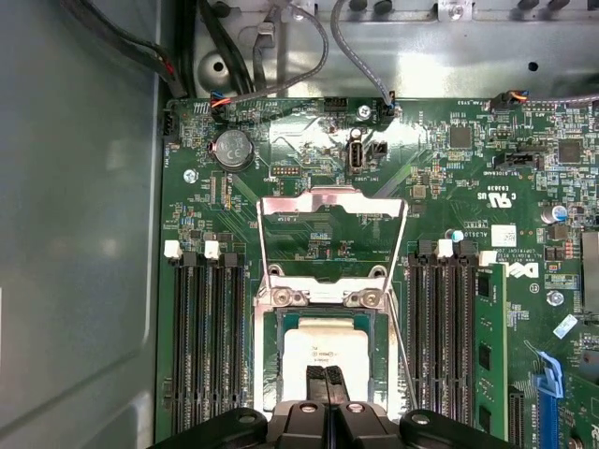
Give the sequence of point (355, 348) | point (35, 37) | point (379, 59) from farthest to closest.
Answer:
point (379, 59) > point (355, 348) > point (35, 37)

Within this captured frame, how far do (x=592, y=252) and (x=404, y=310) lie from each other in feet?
0.327

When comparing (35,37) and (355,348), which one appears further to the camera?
(355,348)

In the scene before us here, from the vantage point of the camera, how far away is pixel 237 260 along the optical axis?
18.0 cm

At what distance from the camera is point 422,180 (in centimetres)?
19.8

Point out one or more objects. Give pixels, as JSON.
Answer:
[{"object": "cpu cover", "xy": [329, 195]}]

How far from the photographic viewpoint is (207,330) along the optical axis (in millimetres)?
197

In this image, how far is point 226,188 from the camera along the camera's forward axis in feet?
0.664

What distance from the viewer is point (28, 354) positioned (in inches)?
4.39

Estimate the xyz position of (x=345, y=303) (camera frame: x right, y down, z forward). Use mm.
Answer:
(24, 38, 191)

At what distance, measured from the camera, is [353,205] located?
150 millimetres

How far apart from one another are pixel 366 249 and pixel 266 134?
83 mm

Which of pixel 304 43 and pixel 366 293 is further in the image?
pixel 304 43

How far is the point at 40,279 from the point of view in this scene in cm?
11.7

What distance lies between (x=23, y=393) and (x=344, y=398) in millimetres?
99

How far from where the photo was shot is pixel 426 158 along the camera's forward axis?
0.199m

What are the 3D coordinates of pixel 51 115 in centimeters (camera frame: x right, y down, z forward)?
(-8.1, -3.7, 12.0)

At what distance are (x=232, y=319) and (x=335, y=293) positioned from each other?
0.183 ft
